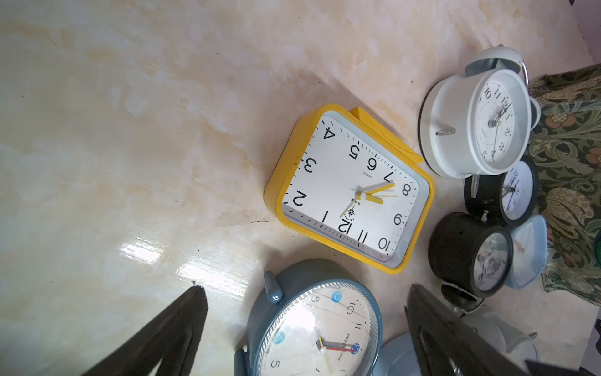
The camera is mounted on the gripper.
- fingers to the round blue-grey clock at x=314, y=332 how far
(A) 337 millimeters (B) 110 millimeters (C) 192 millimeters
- B
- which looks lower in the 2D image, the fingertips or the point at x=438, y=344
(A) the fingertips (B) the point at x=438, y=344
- B
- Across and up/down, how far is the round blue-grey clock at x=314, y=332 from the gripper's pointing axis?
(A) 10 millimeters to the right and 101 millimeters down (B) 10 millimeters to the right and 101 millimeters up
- A
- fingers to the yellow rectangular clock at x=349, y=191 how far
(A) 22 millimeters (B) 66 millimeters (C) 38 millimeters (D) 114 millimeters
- D
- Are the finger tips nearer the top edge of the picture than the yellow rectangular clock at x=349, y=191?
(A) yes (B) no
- B
